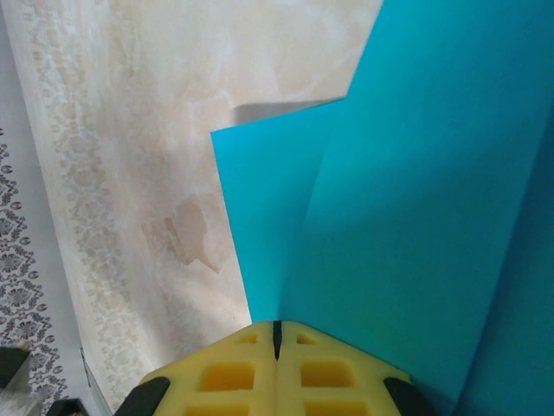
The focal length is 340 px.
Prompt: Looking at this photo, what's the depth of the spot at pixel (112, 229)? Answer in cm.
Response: 23.6 cm

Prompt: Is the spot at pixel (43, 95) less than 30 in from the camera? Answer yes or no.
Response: yes

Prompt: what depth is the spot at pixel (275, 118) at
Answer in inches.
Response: 3.1 in

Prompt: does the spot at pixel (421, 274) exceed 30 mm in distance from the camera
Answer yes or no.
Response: yes

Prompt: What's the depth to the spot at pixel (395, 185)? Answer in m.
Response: 0.062 m

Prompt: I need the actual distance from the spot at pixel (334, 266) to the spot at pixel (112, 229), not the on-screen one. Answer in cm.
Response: 20.4 cm

